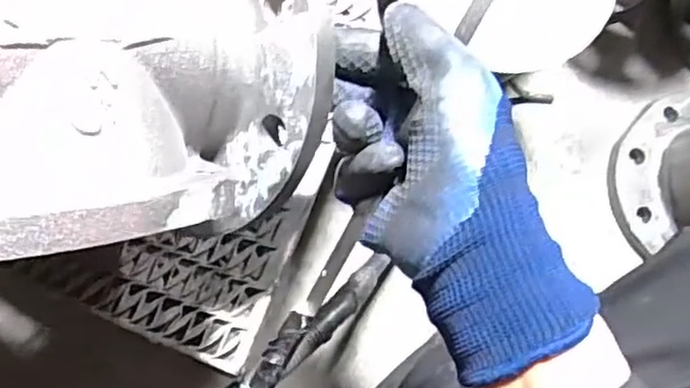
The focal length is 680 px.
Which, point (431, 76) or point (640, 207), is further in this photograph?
point (640, 207)

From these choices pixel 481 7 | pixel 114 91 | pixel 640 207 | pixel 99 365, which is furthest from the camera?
pixel 640 207

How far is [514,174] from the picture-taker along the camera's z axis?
0.282 metres

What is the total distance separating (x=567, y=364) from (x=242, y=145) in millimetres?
185

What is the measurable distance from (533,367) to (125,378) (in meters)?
0.454

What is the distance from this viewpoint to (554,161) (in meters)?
0.749

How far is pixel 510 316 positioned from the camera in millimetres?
274

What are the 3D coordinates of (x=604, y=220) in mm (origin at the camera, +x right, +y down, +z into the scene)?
(270, 29, 753)

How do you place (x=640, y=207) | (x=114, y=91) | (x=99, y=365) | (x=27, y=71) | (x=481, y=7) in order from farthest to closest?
(x=640, y=207), (x=99, y=365), (x=481, y=7), (x=114, y=91), (x=27, y=71)

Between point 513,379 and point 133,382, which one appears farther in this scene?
point 133,382

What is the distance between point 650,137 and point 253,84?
54.3 cm

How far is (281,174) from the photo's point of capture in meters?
0.342

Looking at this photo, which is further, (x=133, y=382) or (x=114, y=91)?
(x=133, y=382)

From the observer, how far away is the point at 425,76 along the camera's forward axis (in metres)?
0.300

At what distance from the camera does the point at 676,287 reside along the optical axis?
335 mm

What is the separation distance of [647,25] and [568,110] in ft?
0.425

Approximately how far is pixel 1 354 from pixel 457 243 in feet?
1.624

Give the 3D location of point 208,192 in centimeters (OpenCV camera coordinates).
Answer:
(-6.2, 0.0, 29.7)

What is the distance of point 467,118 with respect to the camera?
0.939ft

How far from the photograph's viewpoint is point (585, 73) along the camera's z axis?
0.762 metres

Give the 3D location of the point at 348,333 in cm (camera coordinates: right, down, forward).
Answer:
(0.0, 14.0, 68.0)

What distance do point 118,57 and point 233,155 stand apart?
0.094 metres

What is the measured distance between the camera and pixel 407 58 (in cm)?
30.7
